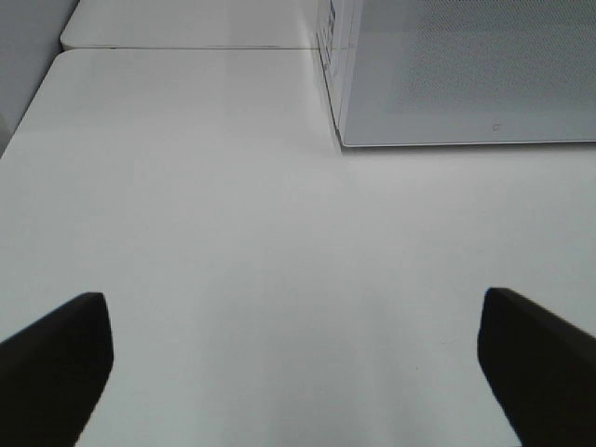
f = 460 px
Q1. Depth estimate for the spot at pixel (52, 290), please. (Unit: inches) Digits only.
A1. 16.3

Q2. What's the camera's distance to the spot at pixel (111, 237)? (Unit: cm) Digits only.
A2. 45.4

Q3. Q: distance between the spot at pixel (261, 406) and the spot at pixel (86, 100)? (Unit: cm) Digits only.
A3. 45.7

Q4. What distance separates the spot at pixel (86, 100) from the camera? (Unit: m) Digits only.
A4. 0.603

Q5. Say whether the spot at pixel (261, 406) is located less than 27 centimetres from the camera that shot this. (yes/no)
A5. no

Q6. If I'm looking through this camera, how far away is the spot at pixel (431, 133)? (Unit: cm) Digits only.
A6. 51.3

